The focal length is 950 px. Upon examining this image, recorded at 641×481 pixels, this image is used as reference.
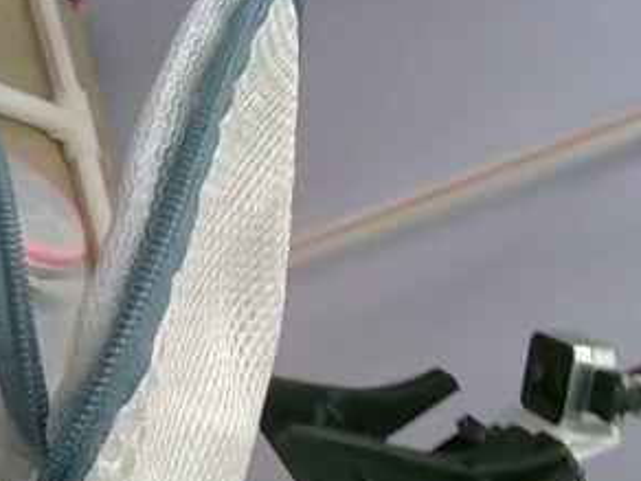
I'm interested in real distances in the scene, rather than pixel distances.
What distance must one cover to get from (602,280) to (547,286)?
0.043 meters

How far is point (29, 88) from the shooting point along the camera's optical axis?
34.47 inches

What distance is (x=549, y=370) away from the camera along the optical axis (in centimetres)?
48.5

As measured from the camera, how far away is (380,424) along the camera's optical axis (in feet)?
1.642

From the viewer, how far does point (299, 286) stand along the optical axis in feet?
3.093

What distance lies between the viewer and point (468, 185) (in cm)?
89.6

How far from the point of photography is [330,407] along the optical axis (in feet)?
1.605

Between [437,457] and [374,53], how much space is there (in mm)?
604

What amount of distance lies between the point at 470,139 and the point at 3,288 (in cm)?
79.7

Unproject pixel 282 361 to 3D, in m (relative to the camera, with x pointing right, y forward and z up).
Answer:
(-0.040, 0.937, -0.120)

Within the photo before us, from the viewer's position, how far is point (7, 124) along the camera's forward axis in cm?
81.5

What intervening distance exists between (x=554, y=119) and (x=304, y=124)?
0.756ft

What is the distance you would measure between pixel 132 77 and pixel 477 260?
16.79 inches

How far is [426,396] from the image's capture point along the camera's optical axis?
19.96 inches

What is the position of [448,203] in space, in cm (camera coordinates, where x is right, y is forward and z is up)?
(11.0, 89.9, 3.1)

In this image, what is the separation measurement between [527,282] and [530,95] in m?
0.164

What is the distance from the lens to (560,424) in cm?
47.3

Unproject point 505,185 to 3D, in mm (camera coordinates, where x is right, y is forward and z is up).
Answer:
(157, 891, 45)
